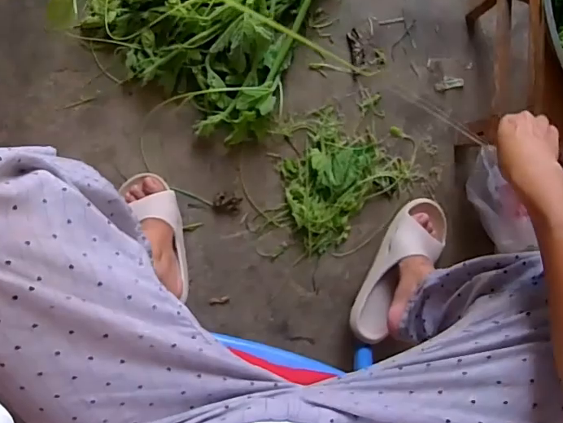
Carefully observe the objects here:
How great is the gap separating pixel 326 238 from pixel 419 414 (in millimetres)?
439

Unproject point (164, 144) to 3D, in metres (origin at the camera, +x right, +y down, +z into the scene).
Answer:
(-0.191, -0.110, 0.801)

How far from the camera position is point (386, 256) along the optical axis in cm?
79.4

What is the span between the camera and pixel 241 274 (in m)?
0.820

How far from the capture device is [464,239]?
853mm

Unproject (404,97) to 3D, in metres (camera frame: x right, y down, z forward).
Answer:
(0.214, -0.184, 0.822)

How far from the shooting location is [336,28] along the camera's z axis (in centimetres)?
80.1

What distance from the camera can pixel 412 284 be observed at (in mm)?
726

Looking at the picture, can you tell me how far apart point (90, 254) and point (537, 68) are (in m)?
0.568

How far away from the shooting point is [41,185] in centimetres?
37.0

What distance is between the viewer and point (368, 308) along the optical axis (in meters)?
0.792

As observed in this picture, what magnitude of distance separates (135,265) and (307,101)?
48.8 centimetres

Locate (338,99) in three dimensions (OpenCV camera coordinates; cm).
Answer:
(10.0, -18.3, 82.8)

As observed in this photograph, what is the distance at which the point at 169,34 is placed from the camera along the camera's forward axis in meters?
0.741

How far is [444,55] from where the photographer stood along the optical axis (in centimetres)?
83.1
